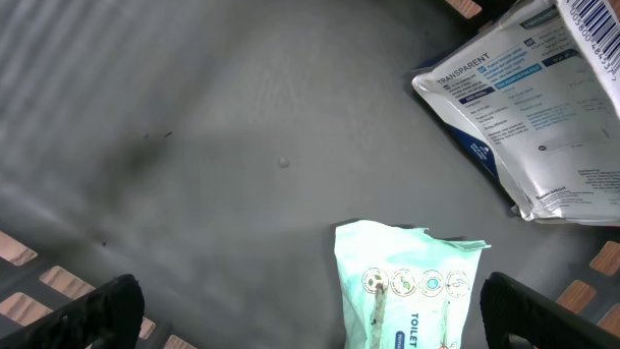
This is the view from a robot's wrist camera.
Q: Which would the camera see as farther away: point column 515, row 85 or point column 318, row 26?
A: Point column 318, row 26
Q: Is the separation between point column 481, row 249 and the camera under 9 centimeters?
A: Nope
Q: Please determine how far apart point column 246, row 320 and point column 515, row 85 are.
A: ~18.8 centimeters
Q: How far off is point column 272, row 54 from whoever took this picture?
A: ~18.2 centimeters
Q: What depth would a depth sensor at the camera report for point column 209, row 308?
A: ~19.9 centimeters
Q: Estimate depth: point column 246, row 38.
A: ~18.1 centimeters
